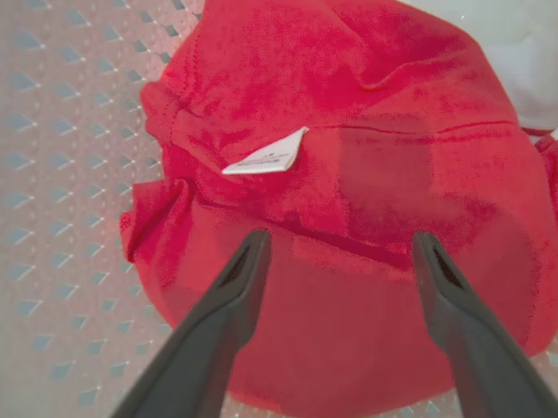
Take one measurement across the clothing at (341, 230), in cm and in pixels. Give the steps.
Physical size ≈ 19.8 cm
Endpoints: (278, 411), (420, 11)
Size in pixels = √((420 - 278)² + (411 - 11)²) = 424 px
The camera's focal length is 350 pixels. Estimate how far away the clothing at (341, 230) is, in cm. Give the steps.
Distance from the camera = focal length × physical size / size in pixels = 350 × 19.8 / 424 = 16.3 cm
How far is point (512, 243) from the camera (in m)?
0.146
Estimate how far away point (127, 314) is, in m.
0.149
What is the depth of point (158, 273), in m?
0.156
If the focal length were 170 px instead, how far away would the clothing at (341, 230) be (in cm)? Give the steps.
Distance from the camera = focal length × physical size / size in pixels = 170 × 19.8 / 424 = 7.9 cm
